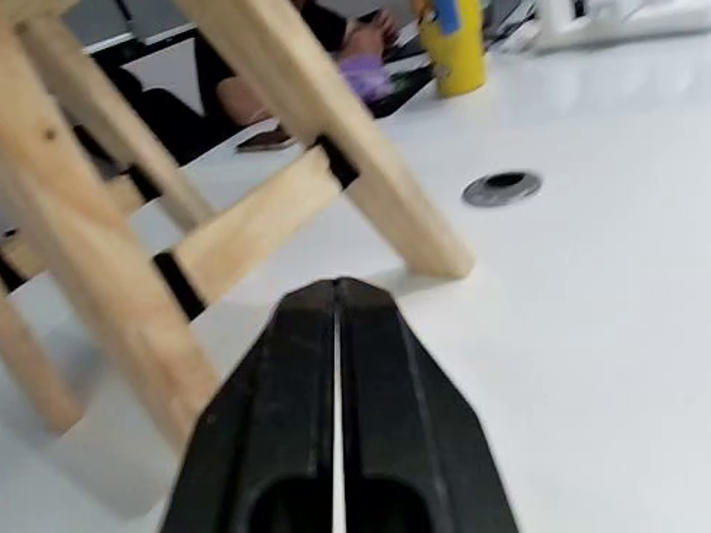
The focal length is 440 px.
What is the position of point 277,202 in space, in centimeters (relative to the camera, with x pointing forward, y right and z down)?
(19.6, -3.5, -2.9)

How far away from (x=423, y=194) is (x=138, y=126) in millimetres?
189

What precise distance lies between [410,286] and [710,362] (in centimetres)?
14.6

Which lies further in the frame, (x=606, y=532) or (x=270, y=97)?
(x=270, y=97)

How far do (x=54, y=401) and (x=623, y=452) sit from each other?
299 millimetres

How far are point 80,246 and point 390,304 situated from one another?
10.7cm

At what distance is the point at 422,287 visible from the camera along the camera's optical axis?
0.907 feet

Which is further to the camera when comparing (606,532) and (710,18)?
(710,18)

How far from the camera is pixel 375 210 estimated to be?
247 millimetres

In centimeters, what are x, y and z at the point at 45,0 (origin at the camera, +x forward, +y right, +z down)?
(21.5, -15.9, -13.6)

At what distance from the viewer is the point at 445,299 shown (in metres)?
0.260

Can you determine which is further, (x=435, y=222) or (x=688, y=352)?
(x=435, y=222)

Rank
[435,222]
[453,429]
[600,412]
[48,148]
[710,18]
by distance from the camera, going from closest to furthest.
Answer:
[453,429]
[48,148]
[600,412]
[435,222]
[710,18]

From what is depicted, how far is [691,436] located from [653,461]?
1.7cm

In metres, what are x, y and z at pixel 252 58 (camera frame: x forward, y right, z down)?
(0.197, -0.046, -0.093)

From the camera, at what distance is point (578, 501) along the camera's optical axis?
0.155m

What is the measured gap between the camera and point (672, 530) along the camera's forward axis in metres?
0.140

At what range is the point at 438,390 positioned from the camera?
0.218 feet

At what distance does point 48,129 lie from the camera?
130 mm

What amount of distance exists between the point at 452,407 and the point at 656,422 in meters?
0.147

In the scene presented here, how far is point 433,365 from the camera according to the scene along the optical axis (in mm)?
70

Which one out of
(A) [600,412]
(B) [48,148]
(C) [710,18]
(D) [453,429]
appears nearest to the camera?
(D) [453,429]

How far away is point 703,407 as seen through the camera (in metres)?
0.169
